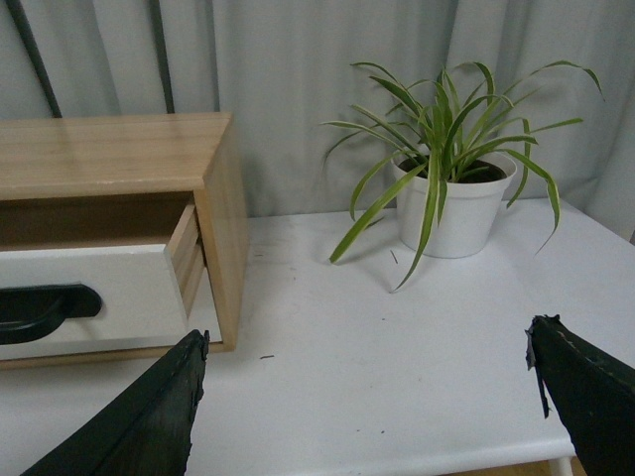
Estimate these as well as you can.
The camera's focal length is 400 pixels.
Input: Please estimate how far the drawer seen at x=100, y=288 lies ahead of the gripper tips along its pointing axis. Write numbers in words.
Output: Thirteen centimetres.
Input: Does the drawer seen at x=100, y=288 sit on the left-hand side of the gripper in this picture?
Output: Yep.
